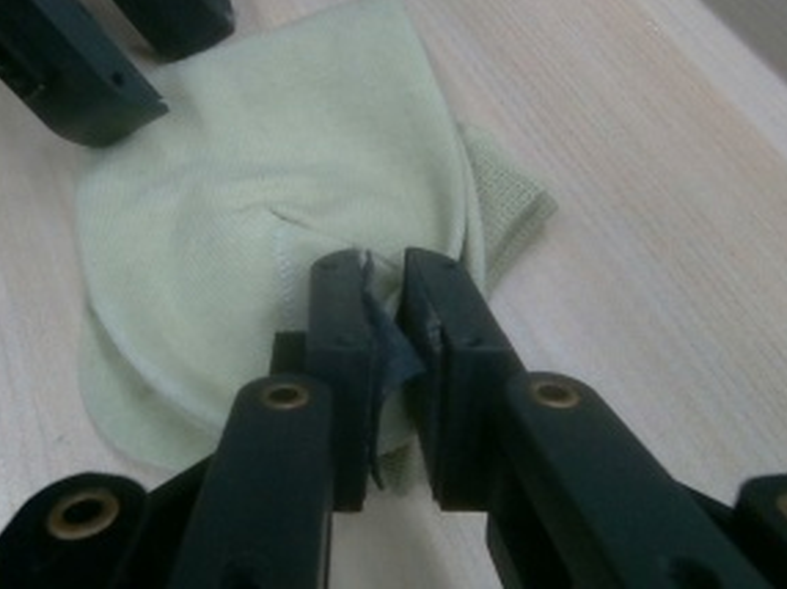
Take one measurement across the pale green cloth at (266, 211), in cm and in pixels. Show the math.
Real size ~ 8.5 cm
Opposite edges: (90, 318), (443, 105)
Size in pixels = sqrt((443 - 90)**2 + (318 - 105)**2) = 412 px
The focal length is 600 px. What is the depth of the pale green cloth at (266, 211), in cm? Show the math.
Distance from the camera = focal length * real size / size in pixels = 600 * 8.5 / 412 = 12.4 cm
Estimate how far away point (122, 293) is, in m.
0.117
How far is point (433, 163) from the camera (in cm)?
11.4
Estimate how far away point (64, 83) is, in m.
0.117
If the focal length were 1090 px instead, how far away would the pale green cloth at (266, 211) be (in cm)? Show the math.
Distance from the camera = focal length * real size / size in pixels = 1090 * 8.5 / 412 = 22.5 cm
